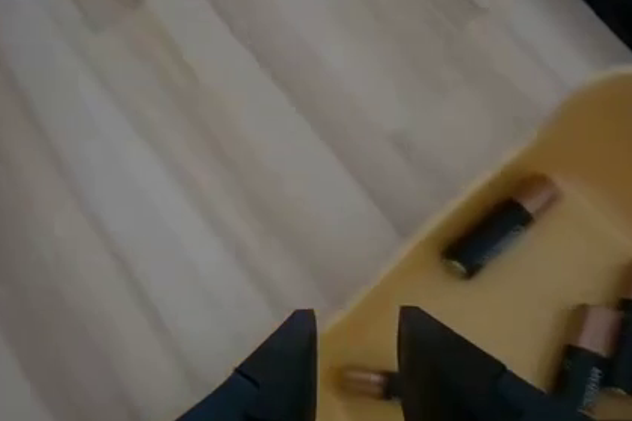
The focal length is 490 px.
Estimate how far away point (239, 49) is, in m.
0.208
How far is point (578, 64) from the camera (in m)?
0.206
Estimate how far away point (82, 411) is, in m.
0.178
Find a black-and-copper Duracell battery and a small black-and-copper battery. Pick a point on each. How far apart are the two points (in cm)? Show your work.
Black-and-copper Duracell battery: pixel (495, 233), depth ≈ 17.6 cm
Small black-and-copper battery: pixel (589, 350), depth ≈ 16.7 cm
Gap in the image plane ≈ 5.0 cm
Depth gap = 17.6 - 16.7 = 0.9 cm
Total distance = sqrt(gap in the image plane^2 + depth gap^2) = sqrt(5.0^2 + 0.9^2) = 5.1 cm
